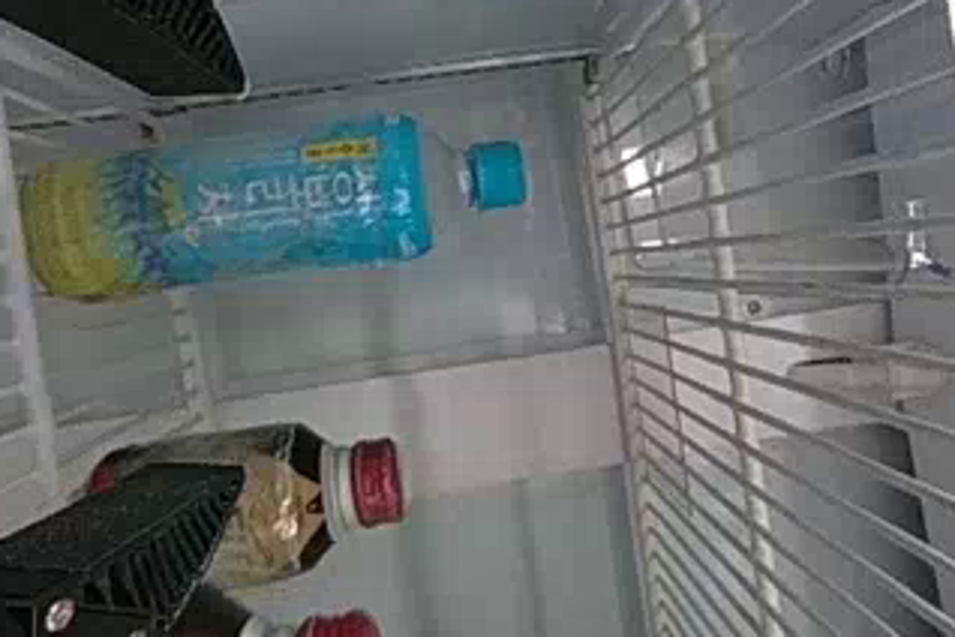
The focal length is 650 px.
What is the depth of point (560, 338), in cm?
45.0
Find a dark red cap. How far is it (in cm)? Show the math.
Pixel: (373, 458)
Edges: (369, 444), (384, 524)
Size in pixels = sqrt((384 - 369)**2 + (524 - 444)**2) = 81 px
Physical size ~ 3.4 cm
Depth = focal length * physical size / size in pixels = 650 * 3.4 / 81 = 27.3 cm
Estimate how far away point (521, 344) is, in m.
0.450
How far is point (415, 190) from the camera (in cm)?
26.4
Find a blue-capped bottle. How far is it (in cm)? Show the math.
Pixel: (196, 211)
Edges: (27, 240), (523, 169)
Size in pixels = sqrt((523 - 27)**2 + (240 - 169)**2) = 501 px
Physical size ~ 20.2 cm
Depth = focal length * physical size / size in pixels = 650 * 20.2 / 501 = 26.2 cm
